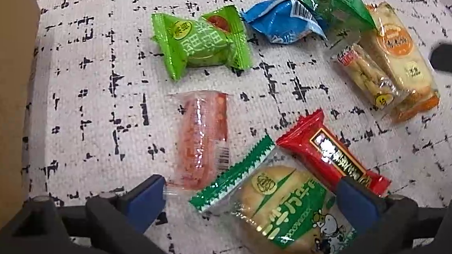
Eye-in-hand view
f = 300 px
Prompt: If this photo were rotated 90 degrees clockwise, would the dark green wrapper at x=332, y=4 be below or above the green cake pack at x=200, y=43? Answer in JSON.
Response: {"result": "below"}

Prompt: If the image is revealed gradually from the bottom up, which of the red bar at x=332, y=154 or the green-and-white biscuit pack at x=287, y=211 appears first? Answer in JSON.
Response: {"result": "the green-and-white biscuit pack"}

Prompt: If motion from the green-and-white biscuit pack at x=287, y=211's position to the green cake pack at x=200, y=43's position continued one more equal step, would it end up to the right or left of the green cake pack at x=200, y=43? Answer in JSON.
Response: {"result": "left"}

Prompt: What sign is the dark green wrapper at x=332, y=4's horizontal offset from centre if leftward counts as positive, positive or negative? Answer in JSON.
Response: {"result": "negative"}

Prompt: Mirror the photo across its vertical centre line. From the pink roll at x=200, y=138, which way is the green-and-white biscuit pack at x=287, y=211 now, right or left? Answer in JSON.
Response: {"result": "left"}

